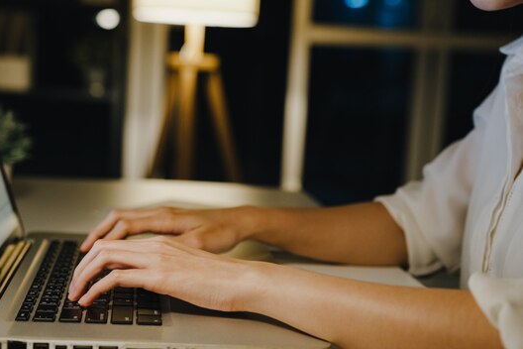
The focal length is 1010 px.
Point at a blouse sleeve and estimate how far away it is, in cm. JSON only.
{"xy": [437, 207], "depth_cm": 146.9}
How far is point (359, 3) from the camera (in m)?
3.59
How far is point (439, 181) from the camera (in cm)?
147.6
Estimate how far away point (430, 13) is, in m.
3.53
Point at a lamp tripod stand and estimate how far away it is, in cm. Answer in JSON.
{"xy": [186, 108], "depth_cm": 302.2}
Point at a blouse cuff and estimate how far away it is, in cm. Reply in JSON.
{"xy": [412, 237], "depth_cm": 144.6}
